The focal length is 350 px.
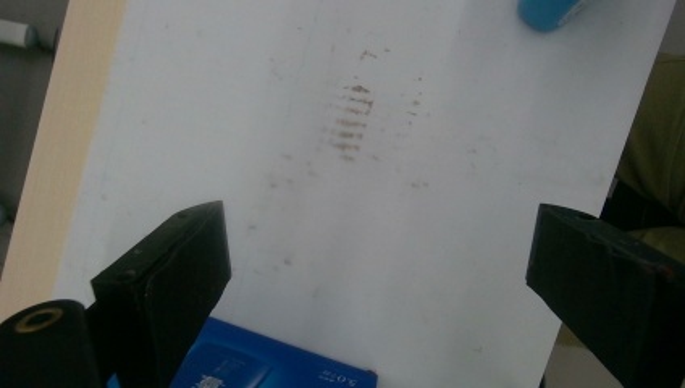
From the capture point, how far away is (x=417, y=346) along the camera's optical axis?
0.329m

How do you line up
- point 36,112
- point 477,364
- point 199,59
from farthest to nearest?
point 36,112
point 199,59
point 477,364

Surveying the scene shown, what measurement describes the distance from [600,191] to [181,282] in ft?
1.156

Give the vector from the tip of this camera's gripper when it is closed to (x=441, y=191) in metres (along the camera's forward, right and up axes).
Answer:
(0.212, 0.082, 0.010)

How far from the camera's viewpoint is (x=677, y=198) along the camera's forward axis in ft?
1.435

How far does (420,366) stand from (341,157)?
211mm

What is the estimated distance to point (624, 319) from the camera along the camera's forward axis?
2.52 inches

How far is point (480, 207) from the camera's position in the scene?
1.053 ft

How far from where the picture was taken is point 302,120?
34.2 centimetres

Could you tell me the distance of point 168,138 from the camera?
0.361 m

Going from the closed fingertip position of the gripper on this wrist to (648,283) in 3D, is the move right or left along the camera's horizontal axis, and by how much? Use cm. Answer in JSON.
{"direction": "right", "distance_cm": 4.2}

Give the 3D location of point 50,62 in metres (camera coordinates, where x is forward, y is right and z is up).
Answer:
(1.180, -0.990, 0.448)

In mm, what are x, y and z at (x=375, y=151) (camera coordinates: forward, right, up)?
(333, 31, 41)

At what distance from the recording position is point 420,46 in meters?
0.326

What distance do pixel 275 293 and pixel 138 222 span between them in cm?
16.6

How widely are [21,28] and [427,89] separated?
1.400 metres

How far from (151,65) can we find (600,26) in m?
0.430

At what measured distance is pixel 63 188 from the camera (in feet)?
1.267

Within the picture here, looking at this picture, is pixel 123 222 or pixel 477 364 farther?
pixel 123 222

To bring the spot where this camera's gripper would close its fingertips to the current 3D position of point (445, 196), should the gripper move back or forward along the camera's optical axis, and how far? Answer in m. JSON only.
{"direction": "forward", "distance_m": 0.211}

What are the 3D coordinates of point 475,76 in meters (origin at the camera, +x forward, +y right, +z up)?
(0.320, 0.122, 0.108)

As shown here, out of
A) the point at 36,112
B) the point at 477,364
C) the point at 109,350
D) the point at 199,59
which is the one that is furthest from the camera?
the point at 36,112

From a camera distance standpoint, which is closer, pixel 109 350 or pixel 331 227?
pixel 109 350

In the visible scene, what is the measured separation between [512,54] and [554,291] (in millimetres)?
295

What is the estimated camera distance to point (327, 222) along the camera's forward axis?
1.115 feet

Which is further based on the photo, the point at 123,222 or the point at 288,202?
the point at 123,222

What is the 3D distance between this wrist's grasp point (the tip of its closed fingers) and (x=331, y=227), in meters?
0.228
